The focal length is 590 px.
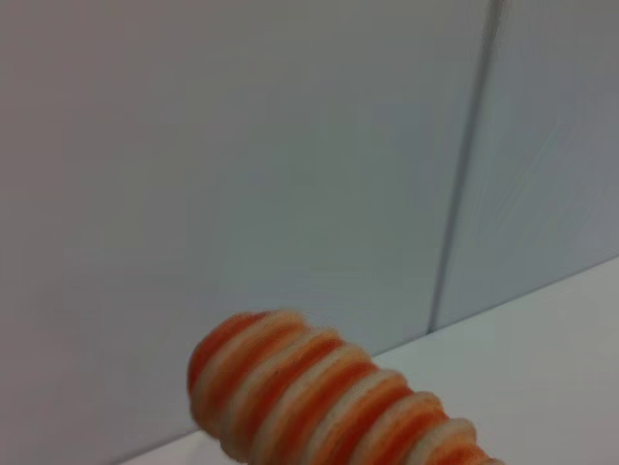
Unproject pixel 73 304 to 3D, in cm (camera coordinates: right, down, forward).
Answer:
(-13.0, 4.0, 33.8)

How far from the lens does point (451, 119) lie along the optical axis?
37.6 cm

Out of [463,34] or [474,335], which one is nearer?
[463,34]

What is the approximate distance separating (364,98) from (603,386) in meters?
0.298

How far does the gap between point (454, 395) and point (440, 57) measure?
0.253 m

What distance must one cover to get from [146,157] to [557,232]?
360 millimetres

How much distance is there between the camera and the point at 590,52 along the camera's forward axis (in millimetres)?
397

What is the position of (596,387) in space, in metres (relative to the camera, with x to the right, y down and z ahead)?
(0.223, 0.116, 0.454)

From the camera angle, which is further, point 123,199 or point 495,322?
point 495,322

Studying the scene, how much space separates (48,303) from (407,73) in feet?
0.788

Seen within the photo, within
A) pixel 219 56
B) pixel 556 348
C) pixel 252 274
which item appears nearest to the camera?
pixel 219 56

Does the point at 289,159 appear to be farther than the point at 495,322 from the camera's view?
No

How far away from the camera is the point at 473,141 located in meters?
0.397

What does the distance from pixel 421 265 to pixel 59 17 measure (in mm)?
300

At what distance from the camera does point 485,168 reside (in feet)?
1.370

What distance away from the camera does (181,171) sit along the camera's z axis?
0.317 metres

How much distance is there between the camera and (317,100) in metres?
0.323

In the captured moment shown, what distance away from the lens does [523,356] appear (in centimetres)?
47.9

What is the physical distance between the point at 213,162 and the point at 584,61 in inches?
10.30

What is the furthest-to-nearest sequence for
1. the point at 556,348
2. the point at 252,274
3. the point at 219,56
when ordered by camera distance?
the point at 556,348, the point at 252,274, the point at 219,56

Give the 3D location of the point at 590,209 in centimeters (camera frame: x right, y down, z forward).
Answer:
(24.4, -2.2, 50.6)

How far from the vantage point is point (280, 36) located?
29.2 centimetres

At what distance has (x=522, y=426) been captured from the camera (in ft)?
1.410
